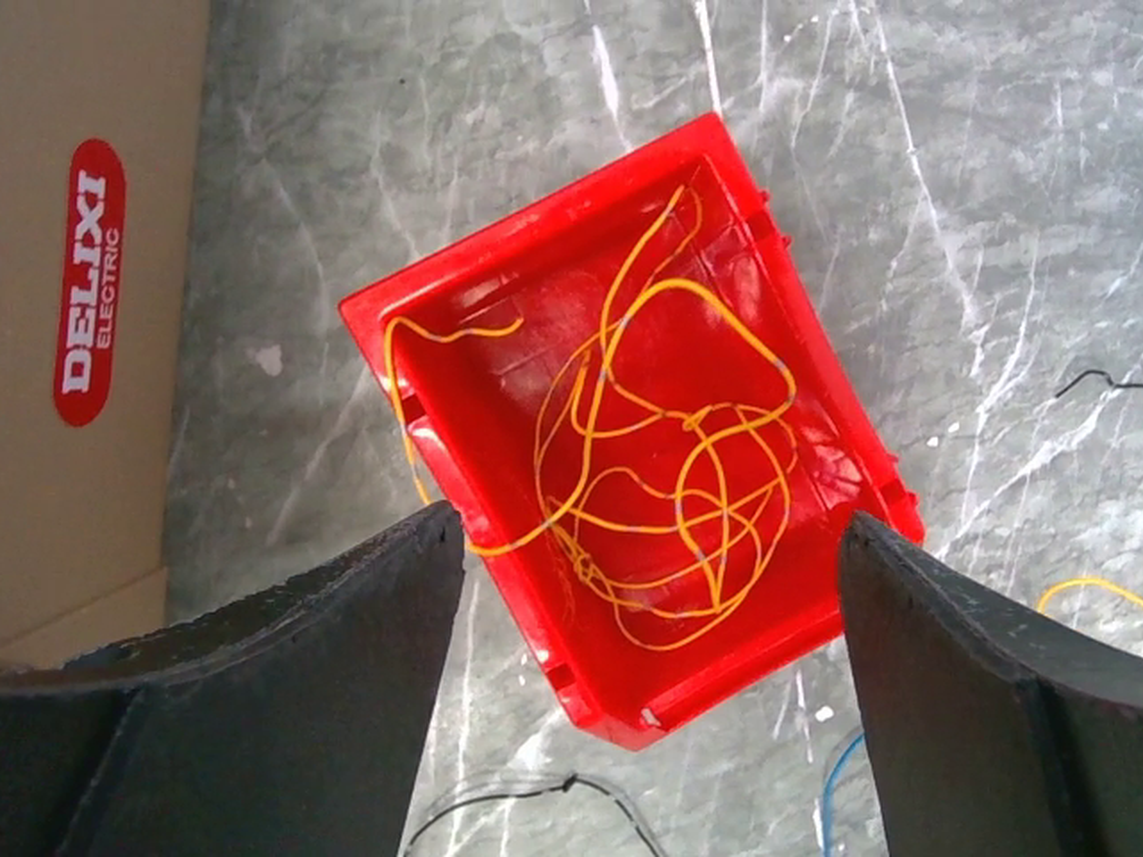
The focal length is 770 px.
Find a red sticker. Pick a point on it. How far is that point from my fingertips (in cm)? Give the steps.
Where the fingertips would meet: at (650, 524), depth ≈ 14.9 cm
Red sticker: at (97, 177), depth ≈ 20.7 cm
Ahead = object depth - fingertip depth = 20.7 - 14.9 = 5.8 cm
Right of the fingertips ≈ -15.3 cm
Down from the fingertips ≈ -8.7 cm
Straight-line distance = sqrt(ahead^2 + right^2 + down^2) = sqrt(5.8^2 + (-15.3)^2 + (-8.7)^2) = 18.5 cm
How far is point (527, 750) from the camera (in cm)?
30.8
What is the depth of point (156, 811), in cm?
6.3
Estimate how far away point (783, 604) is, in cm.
27.9
